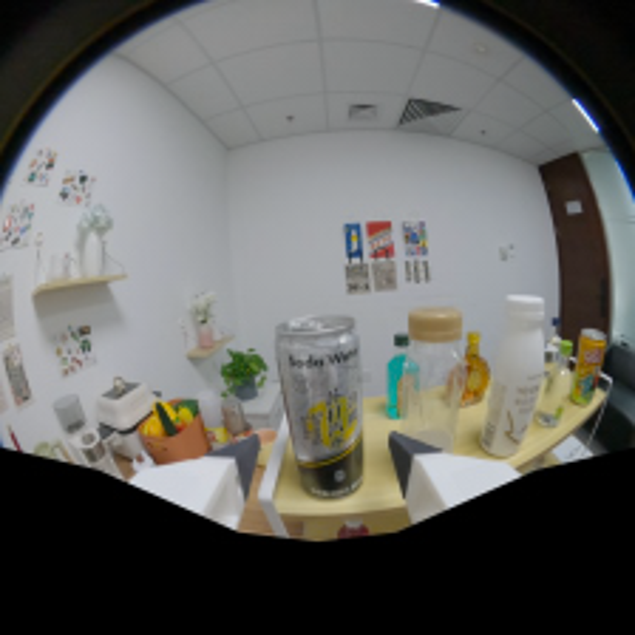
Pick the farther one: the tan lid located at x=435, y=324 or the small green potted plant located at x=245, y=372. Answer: The small green potted plant.
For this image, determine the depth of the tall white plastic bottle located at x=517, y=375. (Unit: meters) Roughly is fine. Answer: 0.14 meters.
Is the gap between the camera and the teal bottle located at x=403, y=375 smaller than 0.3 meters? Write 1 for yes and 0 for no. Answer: 1
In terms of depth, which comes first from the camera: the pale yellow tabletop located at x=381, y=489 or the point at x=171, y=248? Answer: The pale yellow tabletop located at x=381, y=489.
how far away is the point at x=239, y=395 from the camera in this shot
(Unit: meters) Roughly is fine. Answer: 1.35 meters.
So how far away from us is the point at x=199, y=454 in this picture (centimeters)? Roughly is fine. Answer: 60 centimeters.
